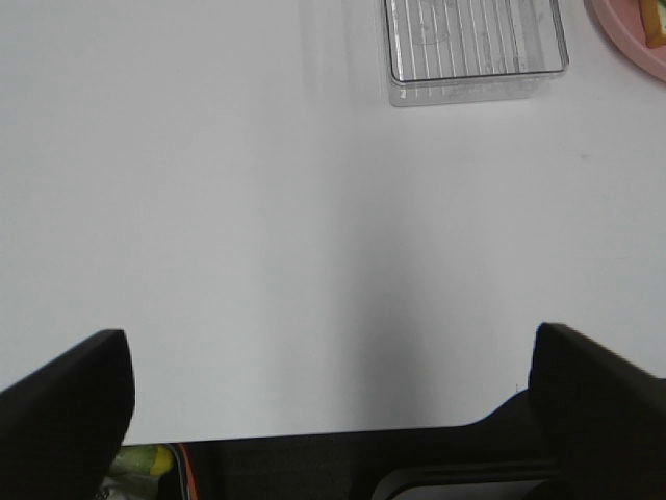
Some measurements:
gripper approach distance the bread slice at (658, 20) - 34.8 cm
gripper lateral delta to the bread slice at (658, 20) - right: 27.2 cm
